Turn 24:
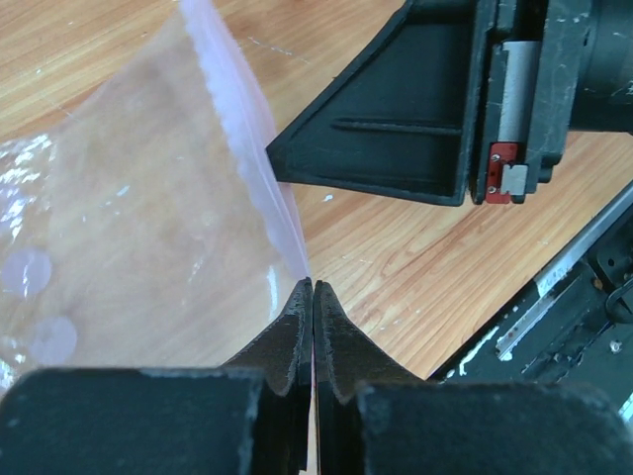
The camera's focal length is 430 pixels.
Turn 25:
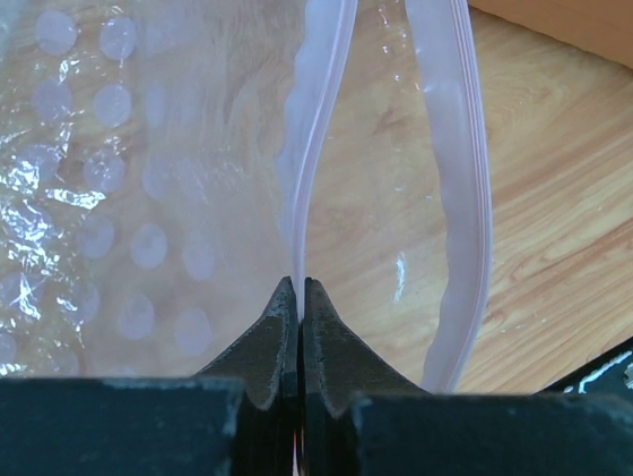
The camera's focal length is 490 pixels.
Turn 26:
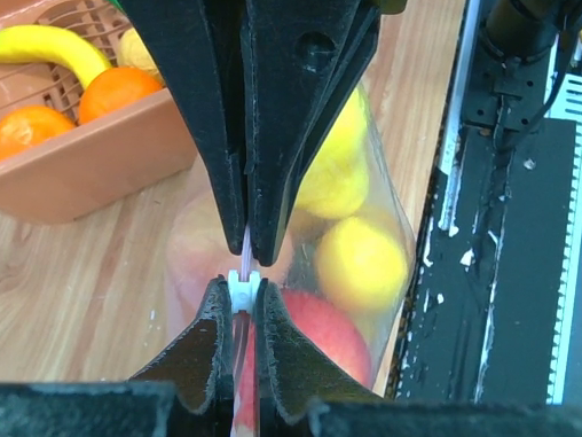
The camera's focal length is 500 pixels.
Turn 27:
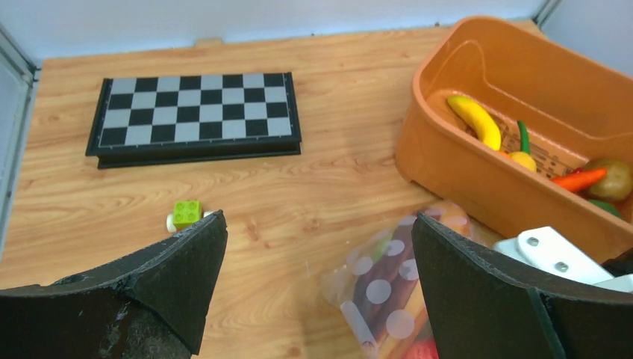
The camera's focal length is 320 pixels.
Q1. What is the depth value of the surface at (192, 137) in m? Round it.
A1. 0.49 m

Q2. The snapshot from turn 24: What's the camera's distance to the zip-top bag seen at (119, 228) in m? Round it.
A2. 0.25 m

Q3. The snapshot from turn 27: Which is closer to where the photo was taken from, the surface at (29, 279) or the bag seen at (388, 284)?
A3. the bag seen at (388, 284)

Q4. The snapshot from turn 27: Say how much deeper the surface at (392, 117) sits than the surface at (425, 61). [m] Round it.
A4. 0.17 m

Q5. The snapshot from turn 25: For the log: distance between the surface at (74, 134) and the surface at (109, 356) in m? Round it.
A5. 0.14 m

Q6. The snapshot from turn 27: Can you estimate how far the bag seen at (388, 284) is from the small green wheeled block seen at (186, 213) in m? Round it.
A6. 0.27 m

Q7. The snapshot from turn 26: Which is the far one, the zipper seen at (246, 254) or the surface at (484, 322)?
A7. the surface at (484, 322)

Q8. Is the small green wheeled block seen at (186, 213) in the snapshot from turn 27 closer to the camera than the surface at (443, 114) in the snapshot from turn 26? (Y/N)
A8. Y

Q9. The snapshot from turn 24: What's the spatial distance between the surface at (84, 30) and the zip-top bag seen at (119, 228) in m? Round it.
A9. 0.12 m

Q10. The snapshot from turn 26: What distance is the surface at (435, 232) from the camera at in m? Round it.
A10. 0.46 m

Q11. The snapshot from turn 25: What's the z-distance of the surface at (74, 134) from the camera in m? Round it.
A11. 0.30 m

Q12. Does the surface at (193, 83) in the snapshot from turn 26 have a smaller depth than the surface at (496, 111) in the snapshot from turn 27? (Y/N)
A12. Y

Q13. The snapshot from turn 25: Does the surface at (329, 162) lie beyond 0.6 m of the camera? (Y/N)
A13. N

